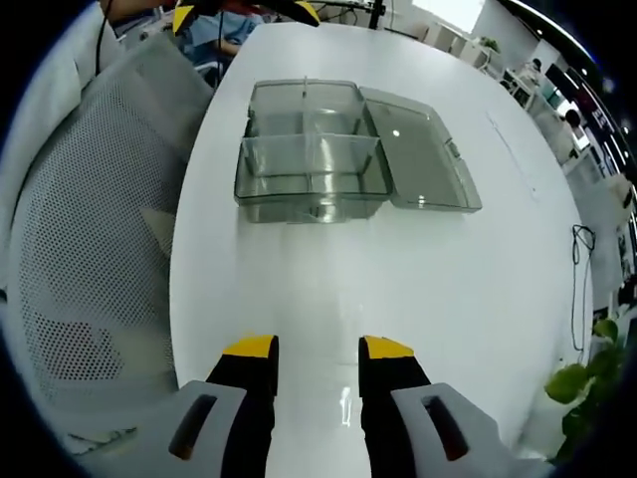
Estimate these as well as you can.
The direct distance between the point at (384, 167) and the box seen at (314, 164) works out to 6.7 cm.
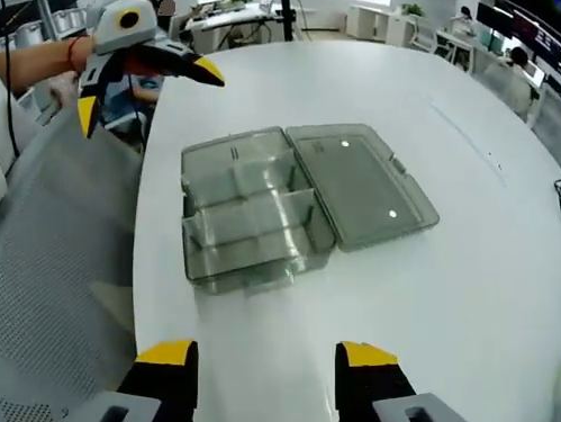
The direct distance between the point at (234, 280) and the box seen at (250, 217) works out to 5.8 cm.
